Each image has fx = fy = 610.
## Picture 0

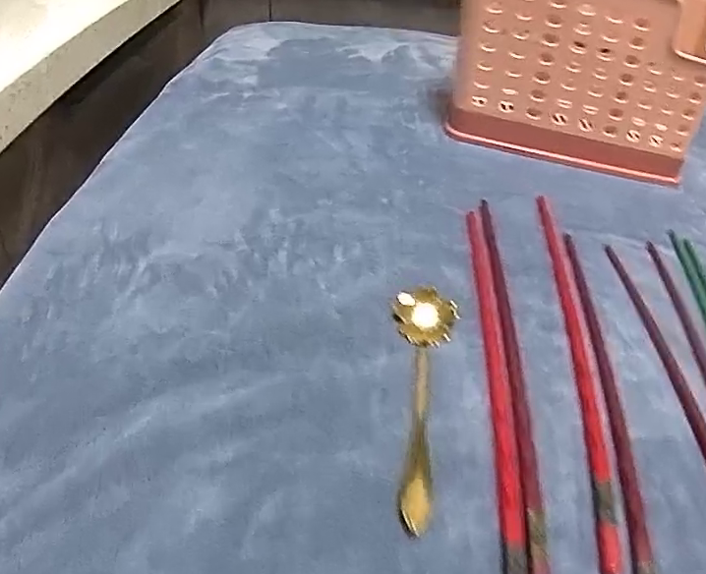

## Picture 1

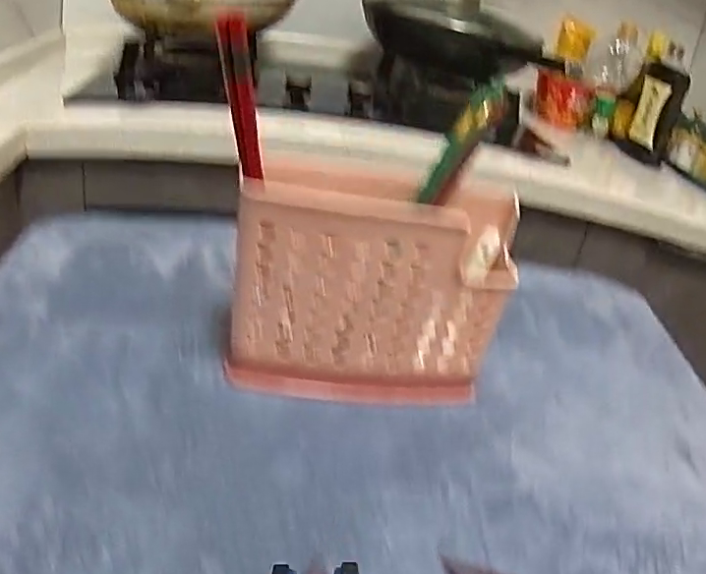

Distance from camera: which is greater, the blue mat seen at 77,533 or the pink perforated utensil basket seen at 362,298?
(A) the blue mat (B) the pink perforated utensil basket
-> B
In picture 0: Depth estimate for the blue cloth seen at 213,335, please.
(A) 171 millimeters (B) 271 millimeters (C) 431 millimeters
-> B
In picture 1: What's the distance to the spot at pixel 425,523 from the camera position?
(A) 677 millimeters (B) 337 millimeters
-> B
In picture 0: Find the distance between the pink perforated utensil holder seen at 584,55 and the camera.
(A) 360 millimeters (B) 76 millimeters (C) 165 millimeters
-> A
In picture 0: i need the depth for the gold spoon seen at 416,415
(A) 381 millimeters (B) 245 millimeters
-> B
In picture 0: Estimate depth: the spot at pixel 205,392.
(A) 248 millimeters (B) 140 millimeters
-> A
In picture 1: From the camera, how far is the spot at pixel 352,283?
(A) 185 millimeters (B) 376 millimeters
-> B
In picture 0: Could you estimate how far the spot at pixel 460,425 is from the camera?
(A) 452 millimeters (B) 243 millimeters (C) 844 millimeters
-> B
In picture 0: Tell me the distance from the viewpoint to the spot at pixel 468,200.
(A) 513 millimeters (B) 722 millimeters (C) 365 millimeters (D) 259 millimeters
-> C
